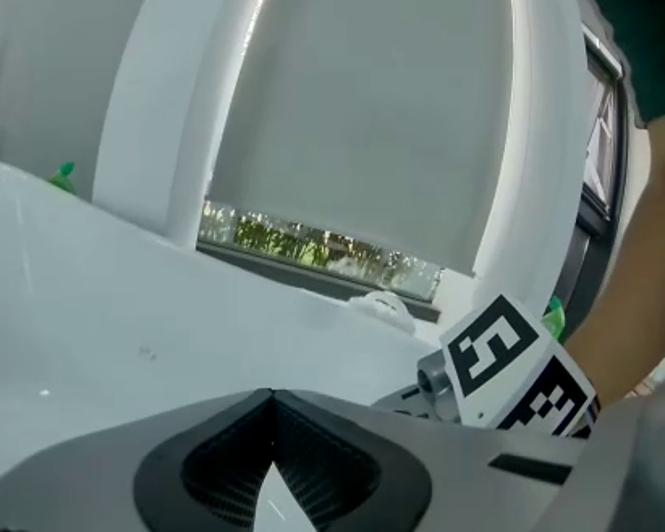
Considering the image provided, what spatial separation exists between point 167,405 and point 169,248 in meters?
0.306

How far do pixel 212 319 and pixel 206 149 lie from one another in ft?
1.319

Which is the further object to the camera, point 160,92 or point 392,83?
point 392,83

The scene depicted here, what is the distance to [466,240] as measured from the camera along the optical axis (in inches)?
26.60

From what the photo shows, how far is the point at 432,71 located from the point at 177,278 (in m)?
0.788

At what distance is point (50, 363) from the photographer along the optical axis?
292 millimetres

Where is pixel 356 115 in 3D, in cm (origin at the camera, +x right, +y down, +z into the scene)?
(7.3, -36.7, 56.1)

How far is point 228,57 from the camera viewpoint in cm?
43.3

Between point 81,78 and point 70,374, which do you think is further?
point 81,78

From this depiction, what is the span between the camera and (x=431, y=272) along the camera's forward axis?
844 mm

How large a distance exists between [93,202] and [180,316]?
1.132 feet

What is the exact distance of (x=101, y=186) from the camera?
1.181 feet

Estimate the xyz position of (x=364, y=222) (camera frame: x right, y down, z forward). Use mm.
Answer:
(82, -109, 621)

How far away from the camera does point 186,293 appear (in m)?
0.360

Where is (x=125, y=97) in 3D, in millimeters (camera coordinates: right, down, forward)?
(-400, -363, 329)

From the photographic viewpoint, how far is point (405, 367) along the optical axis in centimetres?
42.0

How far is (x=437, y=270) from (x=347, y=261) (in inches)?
12.27

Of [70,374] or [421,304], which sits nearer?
[70,374]

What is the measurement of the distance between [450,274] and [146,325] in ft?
2.786

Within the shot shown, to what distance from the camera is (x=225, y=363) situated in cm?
37.6

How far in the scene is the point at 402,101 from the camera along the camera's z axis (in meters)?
0.567
